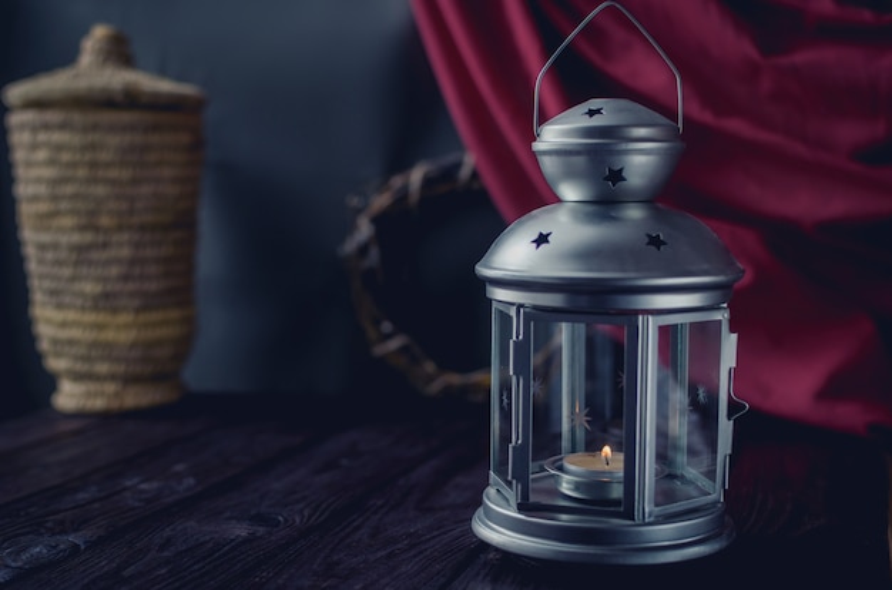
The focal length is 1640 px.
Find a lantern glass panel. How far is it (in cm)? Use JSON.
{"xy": [579, 409], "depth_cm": 80.2}
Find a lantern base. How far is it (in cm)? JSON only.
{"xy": [600, 533], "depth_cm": 70.2}
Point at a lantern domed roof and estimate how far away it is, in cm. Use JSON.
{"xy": [610, 260], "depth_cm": 69.0}
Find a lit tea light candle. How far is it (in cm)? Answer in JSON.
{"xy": [590, 475], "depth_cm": 73.8}
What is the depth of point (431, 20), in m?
1.07
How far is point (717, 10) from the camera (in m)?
0.97
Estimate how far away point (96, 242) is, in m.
1.10
